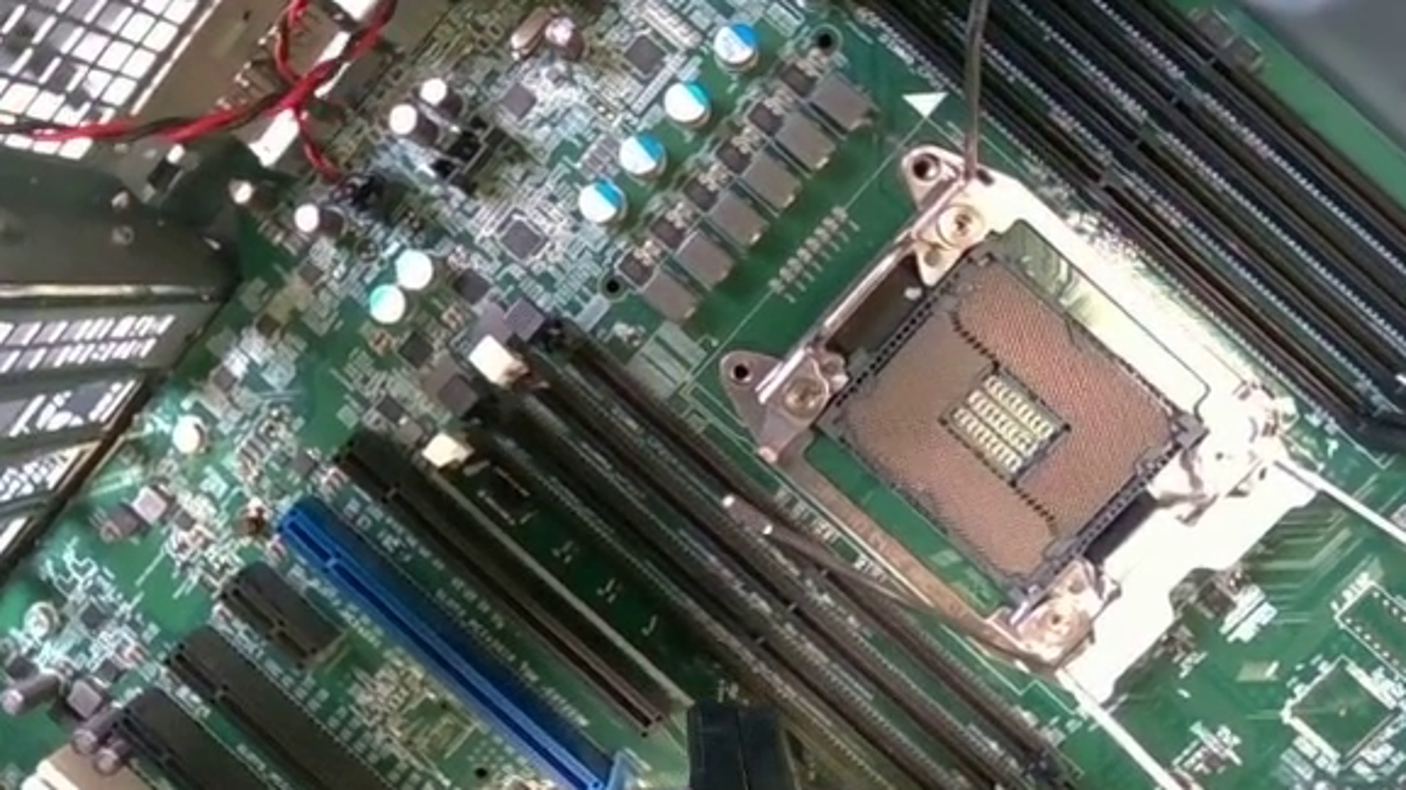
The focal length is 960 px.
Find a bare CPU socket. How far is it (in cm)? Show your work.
Location: (1014, 418)
Edge pixels: (880, 313), (1114, 519)
Apparent span = sqrt((1114 - 880)^2 + (519 - 313)^2) = 312 px
True span: about 6.4 cm
Depth = focal length * true span / apparent span = 960 * 6.4 / 312 = 19.7 cm
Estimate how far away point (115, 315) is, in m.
0.18
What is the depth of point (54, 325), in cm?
16.5
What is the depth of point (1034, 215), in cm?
19.4
